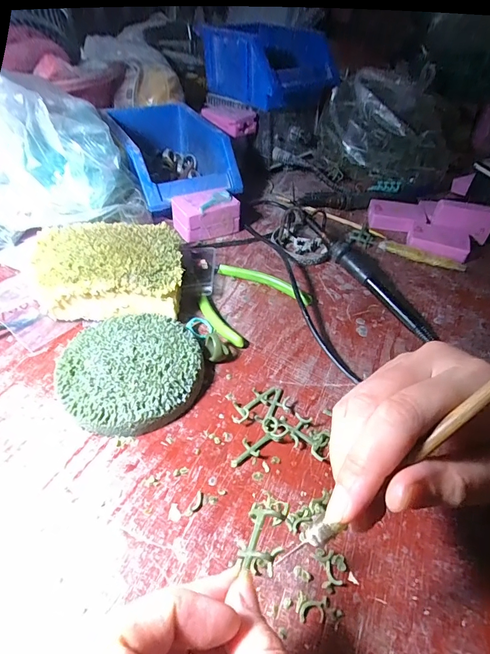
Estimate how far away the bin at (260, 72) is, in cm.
52.0
